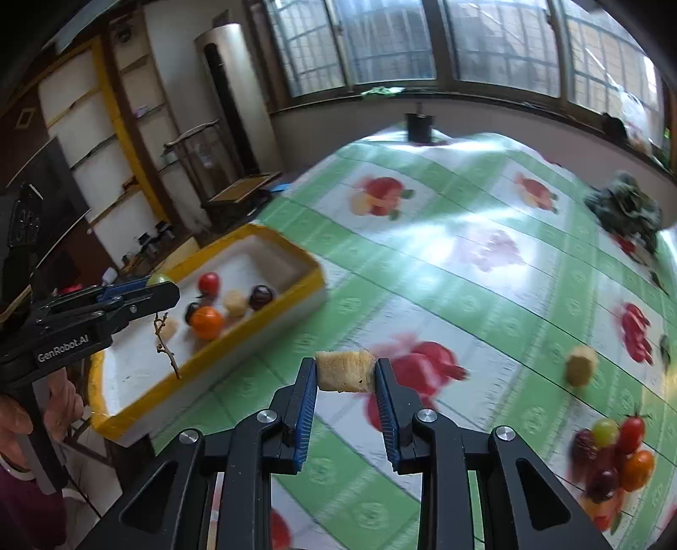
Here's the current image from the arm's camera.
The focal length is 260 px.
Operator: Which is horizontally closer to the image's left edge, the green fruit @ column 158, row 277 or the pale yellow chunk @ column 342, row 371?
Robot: The green fruit.
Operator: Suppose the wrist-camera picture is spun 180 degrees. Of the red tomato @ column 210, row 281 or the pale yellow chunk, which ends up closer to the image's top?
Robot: The pale yellow chunk.
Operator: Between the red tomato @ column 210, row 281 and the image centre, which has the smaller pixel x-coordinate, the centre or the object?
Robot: The object.
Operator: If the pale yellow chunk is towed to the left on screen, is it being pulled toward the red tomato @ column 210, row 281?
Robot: Yes.
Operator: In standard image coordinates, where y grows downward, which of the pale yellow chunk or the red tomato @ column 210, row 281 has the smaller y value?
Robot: The red tomato.
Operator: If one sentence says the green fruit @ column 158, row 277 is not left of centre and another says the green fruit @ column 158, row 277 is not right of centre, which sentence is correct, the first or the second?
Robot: The second.
